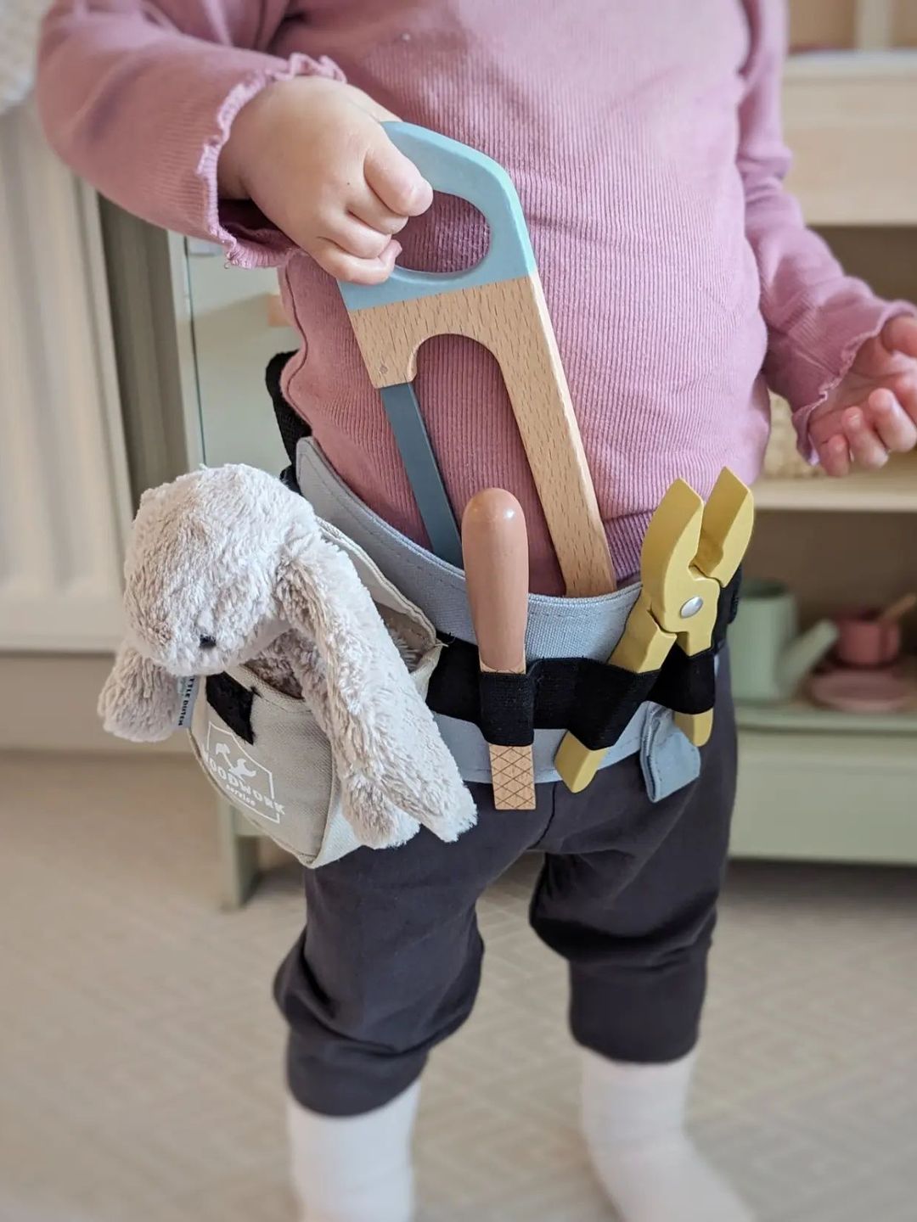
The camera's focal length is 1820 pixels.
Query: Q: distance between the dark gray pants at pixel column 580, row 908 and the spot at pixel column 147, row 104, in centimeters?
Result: 44.1cm.
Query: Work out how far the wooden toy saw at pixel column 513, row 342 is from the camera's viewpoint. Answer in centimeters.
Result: 71.2cm.
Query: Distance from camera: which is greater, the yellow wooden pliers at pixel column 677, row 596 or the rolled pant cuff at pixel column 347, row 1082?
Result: The rolled pant cuff.
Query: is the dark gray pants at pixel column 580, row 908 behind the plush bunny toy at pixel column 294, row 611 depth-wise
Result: Yes.
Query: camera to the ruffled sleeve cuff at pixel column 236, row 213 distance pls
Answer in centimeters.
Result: 70.7cm.
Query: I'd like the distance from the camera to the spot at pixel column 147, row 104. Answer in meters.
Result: 0.687m.
